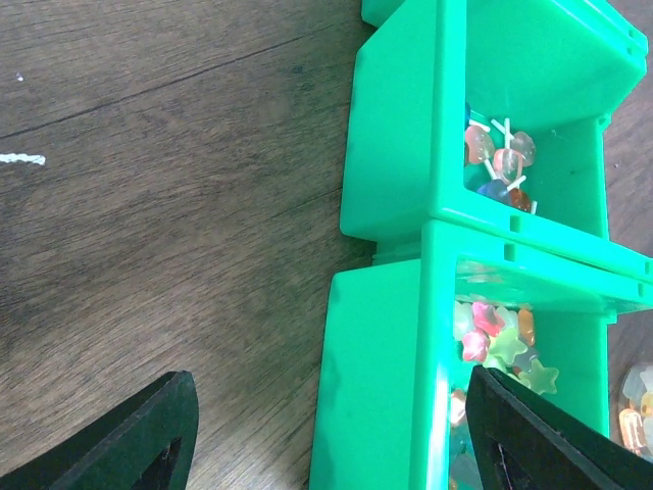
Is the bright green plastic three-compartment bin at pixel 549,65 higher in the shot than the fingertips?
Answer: yes
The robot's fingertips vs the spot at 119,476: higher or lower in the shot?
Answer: higher
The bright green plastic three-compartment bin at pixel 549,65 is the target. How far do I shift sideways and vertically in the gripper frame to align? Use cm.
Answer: right by 11.5; up by 7.1
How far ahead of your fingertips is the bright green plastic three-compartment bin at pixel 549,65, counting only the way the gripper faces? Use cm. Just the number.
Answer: 15.8
